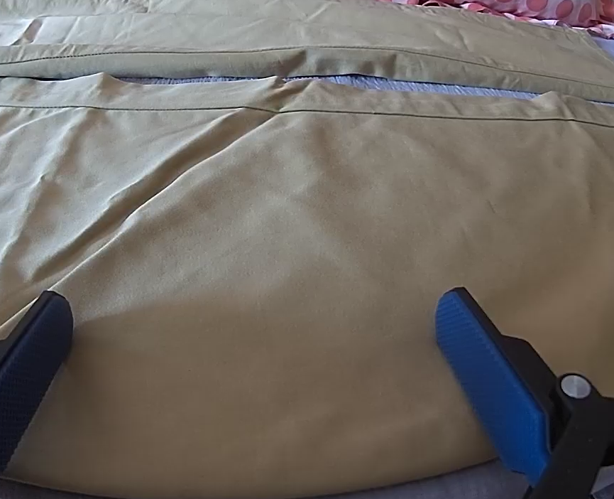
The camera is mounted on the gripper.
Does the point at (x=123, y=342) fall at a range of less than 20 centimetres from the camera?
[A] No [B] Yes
B

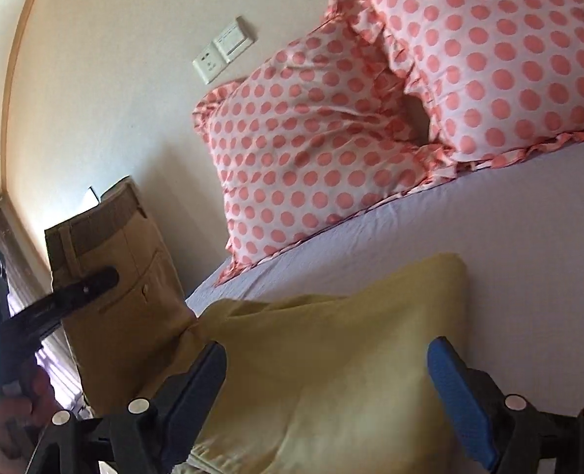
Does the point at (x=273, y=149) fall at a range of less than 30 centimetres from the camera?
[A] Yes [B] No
B

